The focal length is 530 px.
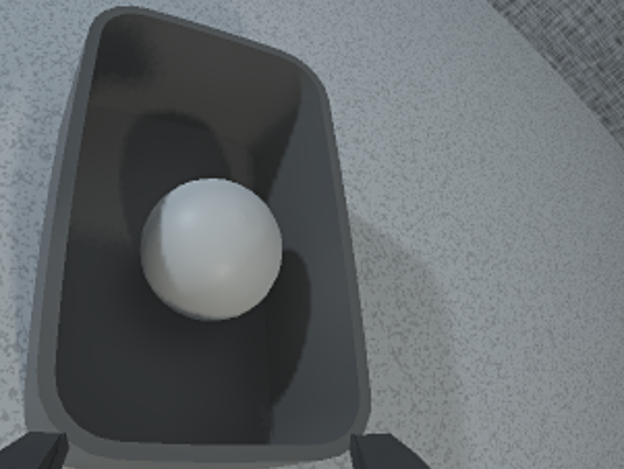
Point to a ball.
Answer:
(210, 250)

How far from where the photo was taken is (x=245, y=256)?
0.220m

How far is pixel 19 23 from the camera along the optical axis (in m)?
0.286

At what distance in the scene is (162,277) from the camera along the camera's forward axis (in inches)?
8.67

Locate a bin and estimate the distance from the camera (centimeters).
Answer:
(112, 322), 23.8 centimeters

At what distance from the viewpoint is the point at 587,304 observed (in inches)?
19.97

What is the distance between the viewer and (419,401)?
1.066ft

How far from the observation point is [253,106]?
1.012ft

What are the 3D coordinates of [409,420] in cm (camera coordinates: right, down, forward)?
(6.2, 11.3, 31.4)

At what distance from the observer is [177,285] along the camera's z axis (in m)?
0.219

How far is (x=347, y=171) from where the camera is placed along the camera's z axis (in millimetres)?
382

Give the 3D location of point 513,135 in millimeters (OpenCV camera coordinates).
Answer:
(228, -111, 570)
